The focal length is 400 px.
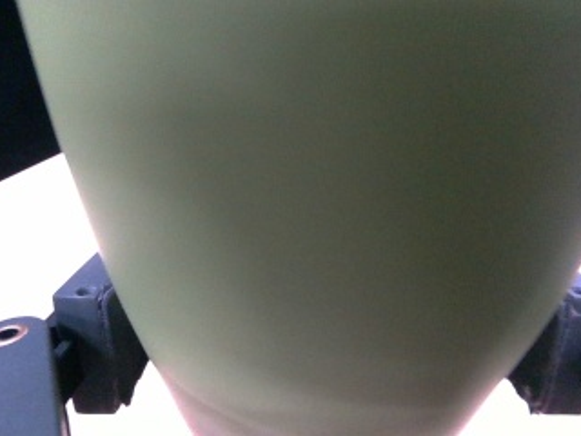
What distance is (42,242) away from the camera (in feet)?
1.219

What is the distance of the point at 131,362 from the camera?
78 mm

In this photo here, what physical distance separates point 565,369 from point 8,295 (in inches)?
14.76

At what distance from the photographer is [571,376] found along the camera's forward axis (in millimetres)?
75

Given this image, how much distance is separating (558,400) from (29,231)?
0.441m

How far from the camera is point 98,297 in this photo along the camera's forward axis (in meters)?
0.069

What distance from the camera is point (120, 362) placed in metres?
0.075

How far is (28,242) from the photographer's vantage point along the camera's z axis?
1.221 feet

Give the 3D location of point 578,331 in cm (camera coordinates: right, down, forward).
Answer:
(5.1, 2.0, 7.1)

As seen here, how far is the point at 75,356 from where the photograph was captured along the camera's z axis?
7.1cm

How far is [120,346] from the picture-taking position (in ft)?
0.245

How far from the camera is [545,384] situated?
76 mm

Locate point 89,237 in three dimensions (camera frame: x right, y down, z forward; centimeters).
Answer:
(-19.5, 1.9, 37.6)

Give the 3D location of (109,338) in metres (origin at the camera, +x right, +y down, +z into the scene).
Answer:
(-0.033, 0.022, 0.071)
